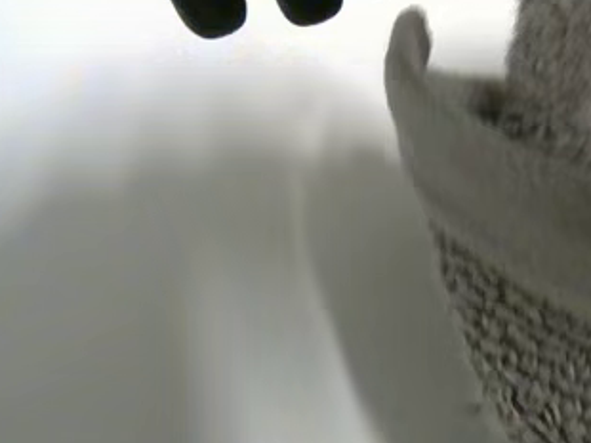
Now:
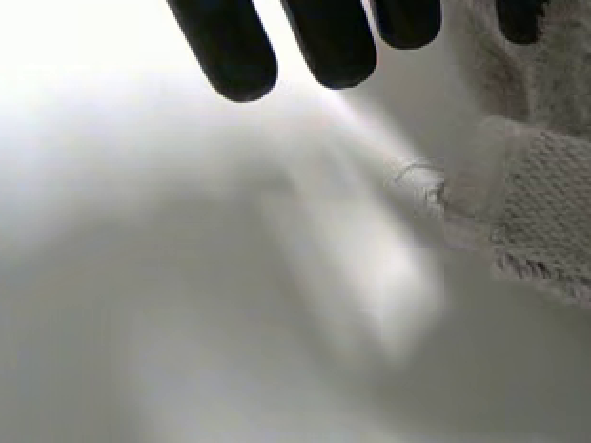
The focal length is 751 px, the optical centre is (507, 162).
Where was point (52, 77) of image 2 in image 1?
[308, 114]
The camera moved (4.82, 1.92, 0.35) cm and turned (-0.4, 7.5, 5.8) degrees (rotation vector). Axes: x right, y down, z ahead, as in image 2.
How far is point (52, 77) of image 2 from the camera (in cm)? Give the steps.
Same point in image 1: (308, 114)
Lens distortion: small
With the camera's turn undone = (308, 114) rotated by (0.4, -7.5, -5.8) degrees = (194, 133)
Parallax in x = 194 - 52 = 142 px
Pixels from centre = 194 - 507 = -313 px
Depth = (focal length * move right - pixels from centre * move ahead) / parallax = (751 * 4.82 - (-313) * 0.35) / 142 = (3619.82 - (-109.55)) / 142 = 3729.37 / 142 = 26.3 cm
